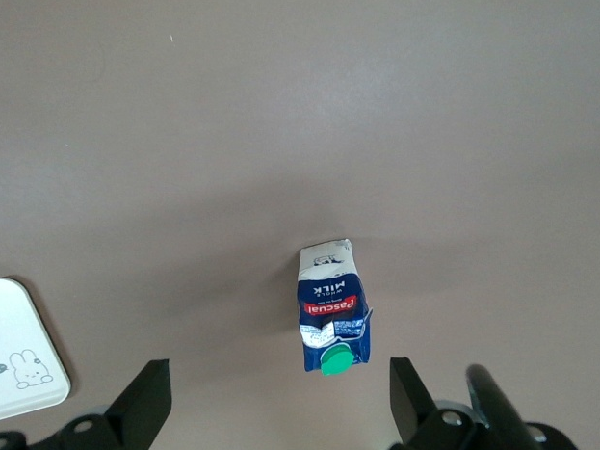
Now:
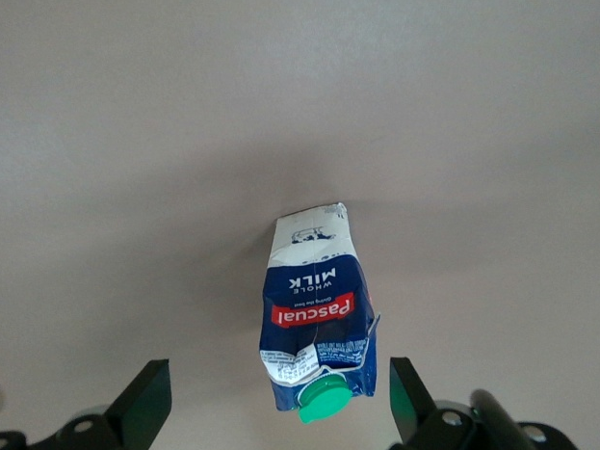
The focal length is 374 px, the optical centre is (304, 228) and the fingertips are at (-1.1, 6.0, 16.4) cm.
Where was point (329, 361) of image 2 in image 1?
[341, 334]
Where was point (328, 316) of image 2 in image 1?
[340, 309]
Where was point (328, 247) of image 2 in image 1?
[339, 268]
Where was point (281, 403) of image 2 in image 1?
[309, 364]
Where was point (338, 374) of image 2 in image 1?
[346, 344]
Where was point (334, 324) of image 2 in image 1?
[344, 313]
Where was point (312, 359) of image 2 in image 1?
[331, 331]
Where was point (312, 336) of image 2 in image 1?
[330, 319]
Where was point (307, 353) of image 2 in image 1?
[328, 327]
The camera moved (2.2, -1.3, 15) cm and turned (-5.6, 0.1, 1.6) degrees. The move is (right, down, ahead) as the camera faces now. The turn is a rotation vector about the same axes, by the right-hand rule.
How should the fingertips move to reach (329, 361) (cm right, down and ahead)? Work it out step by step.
Match in image 1: (341, 334)
Lens distortion: small
Without the rotation = (341, 334) rotated by (5.6, -0.1, -1.6) degrees = (342, 294)
Shift in y = 294 − 361 = -67 px
Pixels from centre = 294 − 228 = 66 px
Depth = (focal length × move down − pixels from centre × move ahead) ÷ shift = (374 × (-1.3) − 66 × 15) ÷ (-67) = (-486.2 − 990) ÷ (-67) = -1476.2 ÷ (-67) = 22.0 cm
Right of the camera = (x − centre x) × depth ÷ focal length = (329 − 304) × 22.0 ÷ 374 = 1.5 cm
Down from the camera = (y − centre y) × depth ÷ focal length = (361 − 228) × 22.0 ÷ 374 = 7.8 cm
Offset = (right, down, depth) − fingertips = (1.5, 7.8, 22.0) − (-1.1, 6.0, 16.4) = (2.6, 1.8, 5.6) cm
Between the fingers? no
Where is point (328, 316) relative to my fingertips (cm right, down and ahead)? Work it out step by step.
Match in image 1: (340, 309)
Lens distortion: small
Without the rotation = (340, 309) rotated by (5.6, -0.1, -1.6) degrees = (340, 270)
Shift in y = 270 − 316 = -46 px
Pixels from centre = 270 − 228 = 42 px
Depth = (focal length × move down − pixels from centre × move ahead) ÷ shift = (374 × (-1.3) − 42 × 15) ÷ (-46) = (-486.2 − 630) ÷ (-46) = -1116.2 ÷ (-46) = 24.3 cm
Right of the camera = (x − centre x) × depth ÷ focal length = (328 − 304) × 24.3 ÷ 374 = 1.6 cm
Down from the camera = (y − centre y) × depth ÷ focal length = (316 − 228) × 24.3 ÷ 374 = 5.7 cm
Offset = (right, down, depth) − fingertips = (1.6, 5.7, 24.3) − (-1.1, 6.0, 16.4) = (2.7, -0.3, 7.9) cm
Between the fingers? no
